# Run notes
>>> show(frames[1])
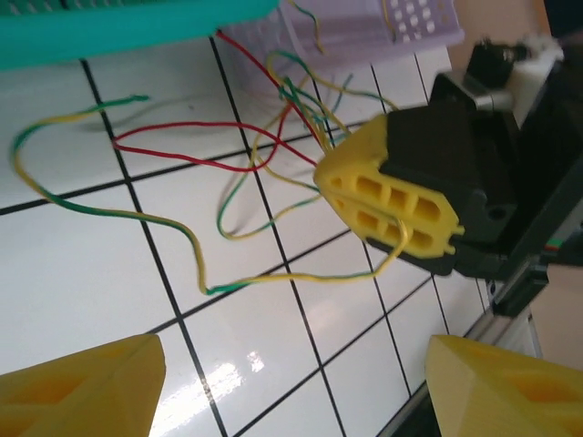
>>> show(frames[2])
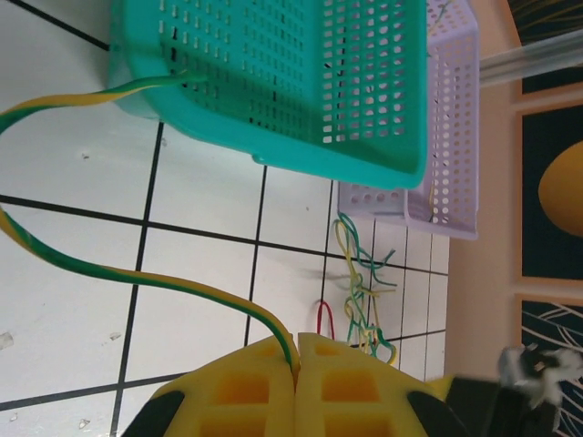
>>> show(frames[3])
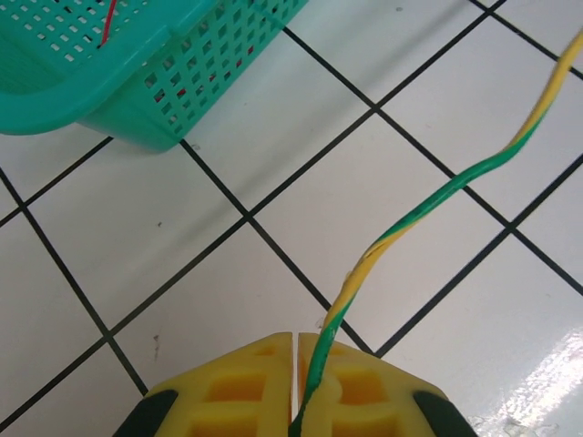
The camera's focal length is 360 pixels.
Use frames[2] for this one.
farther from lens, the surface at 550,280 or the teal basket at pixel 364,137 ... surface at 550,280
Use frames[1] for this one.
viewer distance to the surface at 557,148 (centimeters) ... 11
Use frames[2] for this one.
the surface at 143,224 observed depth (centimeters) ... 23
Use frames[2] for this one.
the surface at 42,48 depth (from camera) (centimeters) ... 19
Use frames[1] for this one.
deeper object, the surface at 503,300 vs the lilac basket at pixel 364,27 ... lilac basket at pixel 364,27
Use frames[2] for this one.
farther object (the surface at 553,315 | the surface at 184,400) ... surface at 553,315
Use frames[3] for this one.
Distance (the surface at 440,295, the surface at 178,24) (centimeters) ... 17
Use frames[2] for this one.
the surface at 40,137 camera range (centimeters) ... 19
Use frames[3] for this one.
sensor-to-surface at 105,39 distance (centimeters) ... 24
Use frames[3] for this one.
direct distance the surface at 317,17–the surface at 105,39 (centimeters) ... 14
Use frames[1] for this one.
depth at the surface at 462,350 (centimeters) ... 8
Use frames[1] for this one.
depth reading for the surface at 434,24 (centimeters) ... 39
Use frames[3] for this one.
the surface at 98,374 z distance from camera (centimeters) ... 19
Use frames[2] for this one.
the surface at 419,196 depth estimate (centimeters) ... 56
